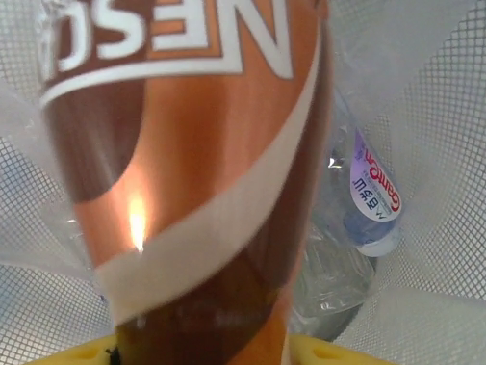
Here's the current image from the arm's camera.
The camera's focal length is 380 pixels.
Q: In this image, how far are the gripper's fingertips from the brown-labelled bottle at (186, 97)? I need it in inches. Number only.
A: 2.5
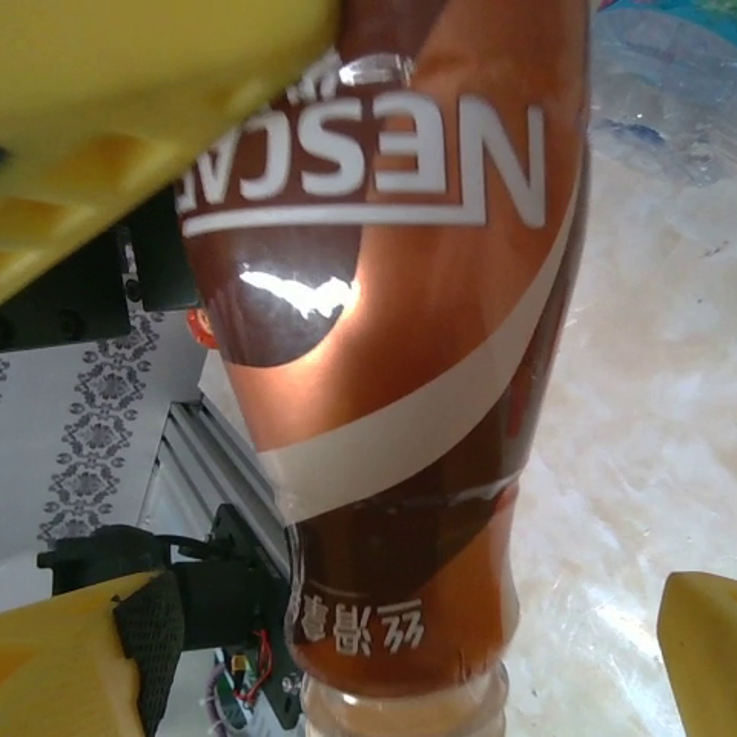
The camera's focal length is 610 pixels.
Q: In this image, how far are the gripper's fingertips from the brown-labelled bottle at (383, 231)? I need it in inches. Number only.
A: 2.3
